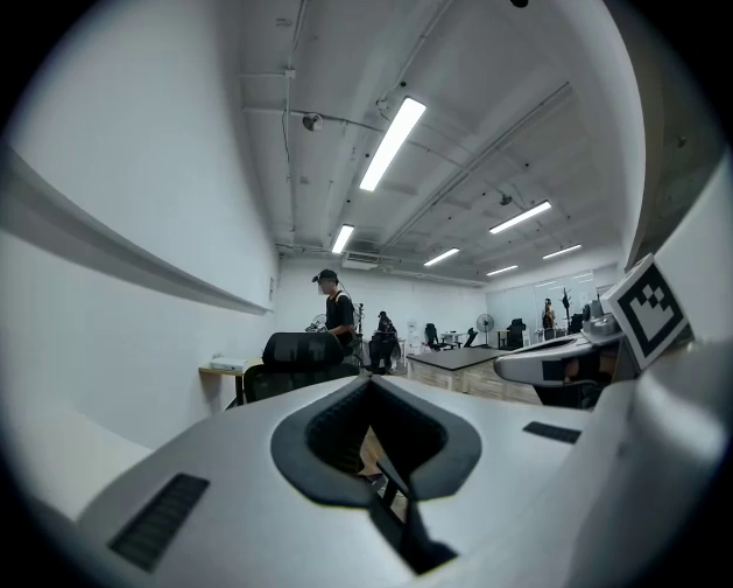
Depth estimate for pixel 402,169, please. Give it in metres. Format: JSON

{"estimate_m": 2.310}

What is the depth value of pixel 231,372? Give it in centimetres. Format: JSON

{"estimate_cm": 121.6}

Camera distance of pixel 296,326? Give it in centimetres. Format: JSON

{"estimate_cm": 430.2}

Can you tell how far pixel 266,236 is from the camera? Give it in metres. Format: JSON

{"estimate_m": 2.868}

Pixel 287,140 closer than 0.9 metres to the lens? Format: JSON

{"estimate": false}

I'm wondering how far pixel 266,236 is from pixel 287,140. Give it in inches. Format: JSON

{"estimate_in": 75.2}

